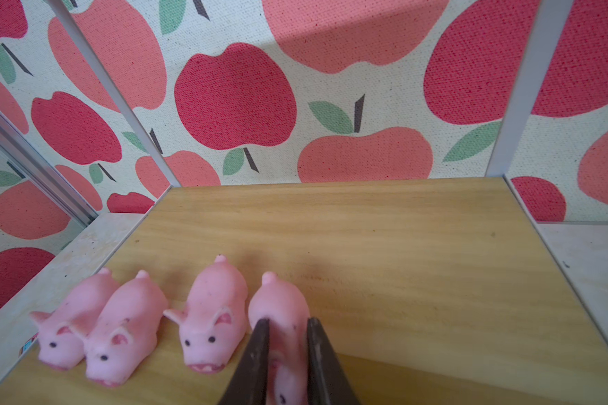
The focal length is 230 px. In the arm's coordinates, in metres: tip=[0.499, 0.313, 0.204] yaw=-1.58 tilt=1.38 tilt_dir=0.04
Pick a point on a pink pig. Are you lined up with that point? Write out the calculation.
Pink pig: at (79, 309)
Spot straight below the gripper: (284, 330)
Error right in the image ~ -0.117 m
Error up in the image ~ 0.024 m
Image right, in the arm's axes = (cos(yaw), sin(yaw)) = (cos(-1.58), sin(-1.58)) = (-0.009, -1.000)
Image up, in the arm's axes = (-sin(yaw), cos(yaw)) = (1.000, -0.009)
Move = error right * image right + error up * image up = -0.117 * (-0.009, -1.000) + 0.024 * (1.000, -0.009) = (0.025, 0.117) m
New position = tip + move = (0.499, 0.313) + (0.025, 0.117) = (0.524, 0.430) m
Distance to move = sqrt(0.025**2 + 0.117**2) = 0.120 m
Lined up (within 0.02 m)? 0.120 >= 0.02, so no
